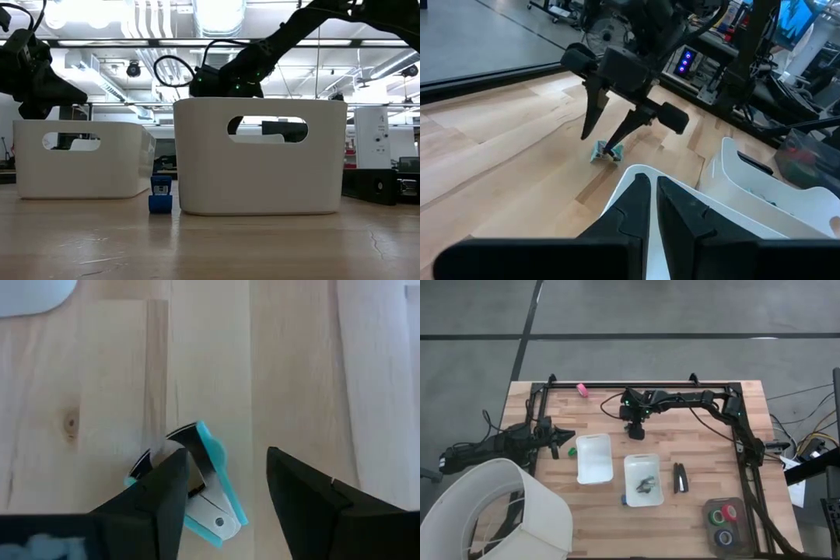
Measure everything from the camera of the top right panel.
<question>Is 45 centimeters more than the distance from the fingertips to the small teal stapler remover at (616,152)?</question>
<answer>yes</answer>
